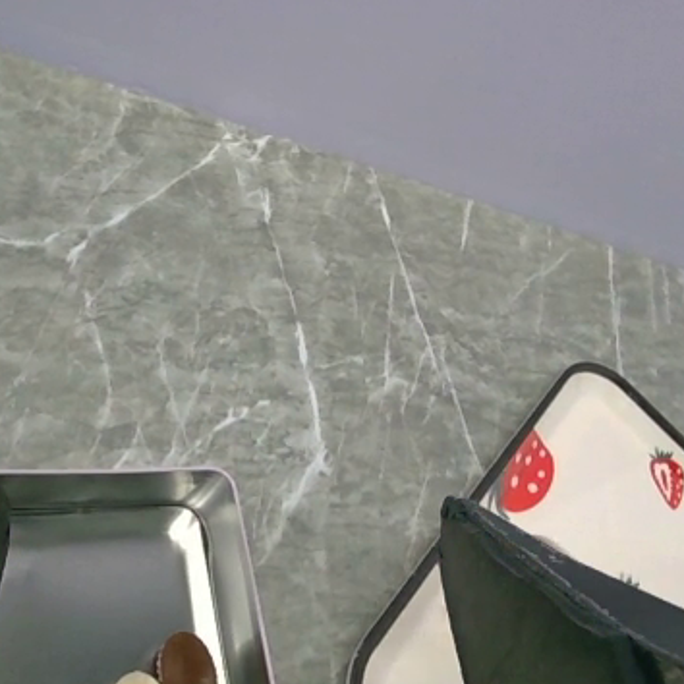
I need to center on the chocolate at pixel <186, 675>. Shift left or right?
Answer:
left
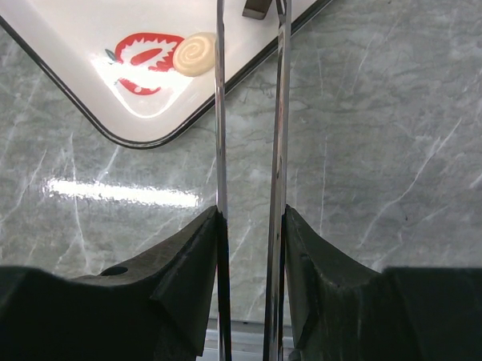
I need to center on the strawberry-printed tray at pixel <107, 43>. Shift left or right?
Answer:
left
